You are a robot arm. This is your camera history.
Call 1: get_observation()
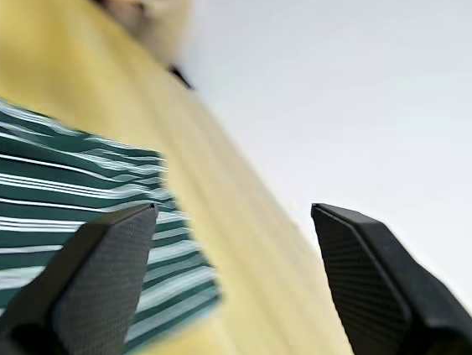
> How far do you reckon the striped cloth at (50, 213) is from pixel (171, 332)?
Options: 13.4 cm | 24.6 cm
13.4 cm
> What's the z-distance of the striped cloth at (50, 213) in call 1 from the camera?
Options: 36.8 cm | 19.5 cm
19.5 cm
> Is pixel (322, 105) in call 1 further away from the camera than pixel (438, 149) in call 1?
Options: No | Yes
Yes
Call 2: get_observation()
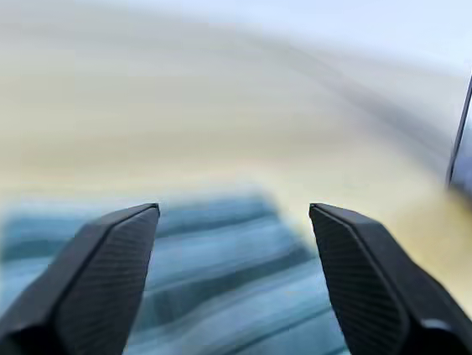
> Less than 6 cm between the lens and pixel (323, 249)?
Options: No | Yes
No
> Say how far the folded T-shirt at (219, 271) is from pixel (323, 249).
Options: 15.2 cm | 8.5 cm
8.5 cm
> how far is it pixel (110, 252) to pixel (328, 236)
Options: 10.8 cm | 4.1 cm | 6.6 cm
6.6 cm
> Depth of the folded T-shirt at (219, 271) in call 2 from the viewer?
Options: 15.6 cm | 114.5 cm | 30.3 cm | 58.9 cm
15.6 cm
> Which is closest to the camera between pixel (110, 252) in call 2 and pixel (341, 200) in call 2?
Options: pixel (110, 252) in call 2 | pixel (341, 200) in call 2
pixel (110, 252) in call 2
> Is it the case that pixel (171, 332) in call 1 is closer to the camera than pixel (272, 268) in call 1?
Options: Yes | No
Yes
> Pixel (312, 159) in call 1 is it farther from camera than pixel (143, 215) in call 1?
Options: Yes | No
Yes
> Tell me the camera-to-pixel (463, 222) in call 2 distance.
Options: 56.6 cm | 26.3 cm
26.3 cm
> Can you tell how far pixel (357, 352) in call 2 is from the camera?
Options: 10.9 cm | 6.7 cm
6.7 cm
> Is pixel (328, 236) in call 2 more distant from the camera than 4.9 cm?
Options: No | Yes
Yes
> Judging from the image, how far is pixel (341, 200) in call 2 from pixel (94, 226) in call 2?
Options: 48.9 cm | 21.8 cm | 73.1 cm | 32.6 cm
21.8 cm
